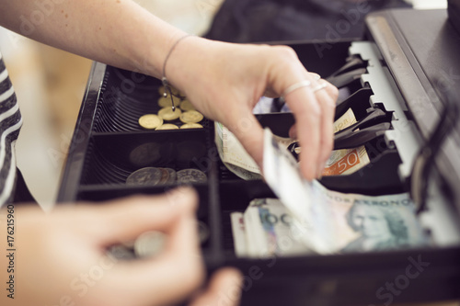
The distance of the ring on finger at pixel (296,86) from the silver coin at pixel (144,176) is about 13.1 centimetres.
Measured from the camera, the ring on finger at pixel (296,86) is 39.7 centimetres away.
From where the picture was taken, the silver coin at pixel (144,176) is about 44.6 centimetres away.
